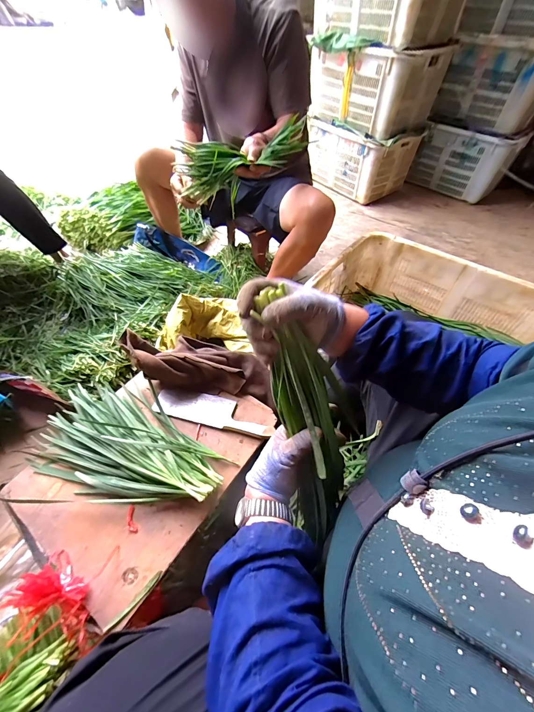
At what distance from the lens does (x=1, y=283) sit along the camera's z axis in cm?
115.7

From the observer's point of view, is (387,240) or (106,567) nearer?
(106,567)

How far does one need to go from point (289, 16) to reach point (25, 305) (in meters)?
1.322

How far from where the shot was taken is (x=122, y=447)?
1.874 ft

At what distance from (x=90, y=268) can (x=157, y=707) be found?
1238mm

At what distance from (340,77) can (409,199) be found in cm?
82.2

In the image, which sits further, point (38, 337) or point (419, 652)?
point (38, 337)

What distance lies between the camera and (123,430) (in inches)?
23.52

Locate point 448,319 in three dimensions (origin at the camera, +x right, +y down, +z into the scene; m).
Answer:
(0.632, -0.126, 1.020)

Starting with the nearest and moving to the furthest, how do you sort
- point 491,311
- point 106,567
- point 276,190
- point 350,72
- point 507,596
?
point 507,596 < point 106,567 < point 491,311 < point 276,190 < point 350,72

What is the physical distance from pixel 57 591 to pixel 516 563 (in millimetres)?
552

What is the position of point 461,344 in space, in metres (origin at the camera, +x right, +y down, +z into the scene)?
(0.246, -0.015, 0.370)

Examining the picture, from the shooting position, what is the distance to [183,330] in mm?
793

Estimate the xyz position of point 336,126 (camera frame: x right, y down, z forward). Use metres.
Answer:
(0.436, -1.443, 1.840)

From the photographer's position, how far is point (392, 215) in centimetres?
185.9

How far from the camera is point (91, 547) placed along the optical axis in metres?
0.503

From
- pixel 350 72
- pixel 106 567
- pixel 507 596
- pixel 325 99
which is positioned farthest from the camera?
pixel 325 99

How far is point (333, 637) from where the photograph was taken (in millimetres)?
278

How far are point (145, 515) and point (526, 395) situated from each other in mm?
583

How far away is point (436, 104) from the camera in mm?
1915

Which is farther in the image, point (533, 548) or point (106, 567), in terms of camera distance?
point (106, 567)

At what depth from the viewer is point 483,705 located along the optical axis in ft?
0.431

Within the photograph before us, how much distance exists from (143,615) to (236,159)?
40.07 inches
